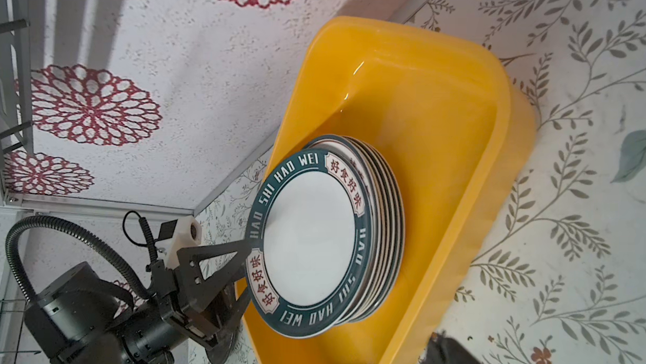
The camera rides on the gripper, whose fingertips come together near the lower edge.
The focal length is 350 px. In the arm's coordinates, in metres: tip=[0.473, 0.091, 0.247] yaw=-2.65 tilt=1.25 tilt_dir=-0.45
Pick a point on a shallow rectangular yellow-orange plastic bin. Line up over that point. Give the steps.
Shallow rectangular yellow-orange plastic bin: pixel (402, 87)
Spot straight below the gripper: (622, 335)
Error right in the picture ≈ -0.104 m
Error up in the picture ≈ 0.210 m
Picture right, in the arm's axes = (cos(yaw), sin(yaw)) = (cos(-2.65), sin(-2.65)) = (-0.882, -0.472)
Picture up, in the arm's axes = (-sin(yaw), cos(yaw)) = (0.472, -0.882)
Move = error right * picture right + error up * picture up = -0.104 * (-0.882, -0.472) + 0.210 * (0.472, -0.882) = (0.191, -0.136) m
Target = tip + move = (0.473, 0.091) + (0.191, -0.136) = (0.664, -0.045) m
Distance to move = sqrt(0.191^2 + (-0.136)^2) = 0.234 m
Already lined up (within 0.02 m)? 0.234 >= 0.02, so no
